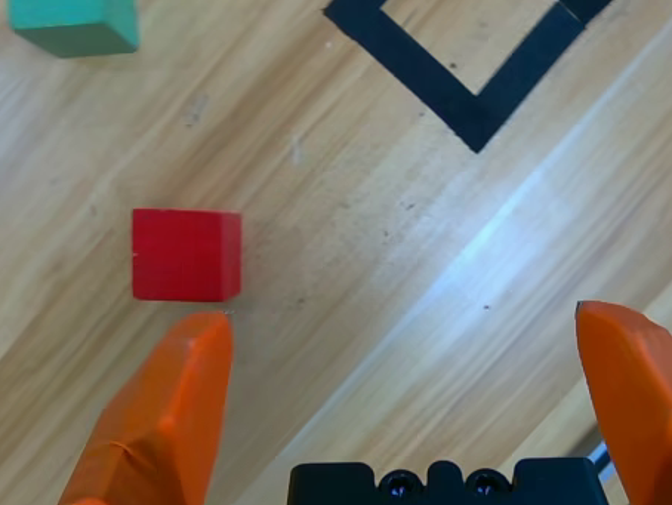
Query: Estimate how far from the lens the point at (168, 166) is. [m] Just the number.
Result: 0.30
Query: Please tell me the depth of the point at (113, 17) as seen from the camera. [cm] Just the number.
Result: 27
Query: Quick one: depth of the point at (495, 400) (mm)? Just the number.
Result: 293
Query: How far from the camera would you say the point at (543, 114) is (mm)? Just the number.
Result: 289
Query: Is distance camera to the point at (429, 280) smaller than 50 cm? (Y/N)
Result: Y
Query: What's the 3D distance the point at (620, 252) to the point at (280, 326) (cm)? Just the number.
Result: 18
